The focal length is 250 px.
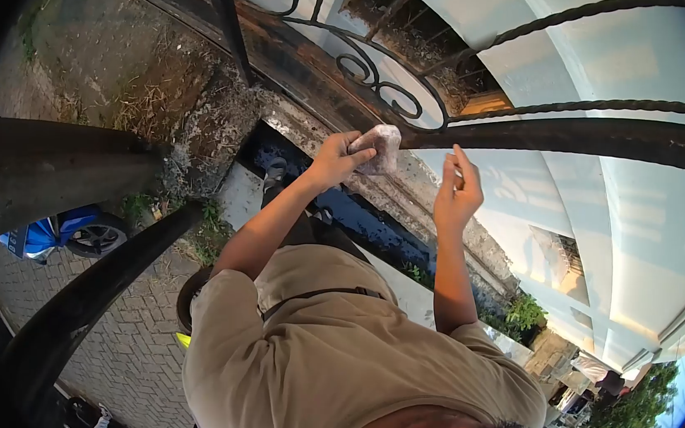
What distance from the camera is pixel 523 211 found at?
3.008 ft

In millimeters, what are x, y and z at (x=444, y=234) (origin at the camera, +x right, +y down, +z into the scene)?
(159, 32, 375)

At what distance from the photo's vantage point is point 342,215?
203.2 cm

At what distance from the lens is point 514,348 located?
2.53 meters

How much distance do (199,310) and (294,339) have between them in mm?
140

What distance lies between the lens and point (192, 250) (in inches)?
50.96

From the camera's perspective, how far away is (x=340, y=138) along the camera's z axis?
40.0 centimetres

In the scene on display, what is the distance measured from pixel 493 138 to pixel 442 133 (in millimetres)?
155

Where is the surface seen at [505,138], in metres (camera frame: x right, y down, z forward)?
(0.254, -0.117, 0.323)

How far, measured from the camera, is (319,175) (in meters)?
0.38

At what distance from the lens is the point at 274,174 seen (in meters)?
1.31

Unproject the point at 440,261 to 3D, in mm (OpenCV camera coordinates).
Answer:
(165, 81, 402)

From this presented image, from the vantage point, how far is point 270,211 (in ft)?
1.27

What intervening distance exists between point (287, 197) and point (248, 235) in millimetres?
86

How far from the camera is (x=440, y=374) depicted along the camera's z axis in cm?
21.8

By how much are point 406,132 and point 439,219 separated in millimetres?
331
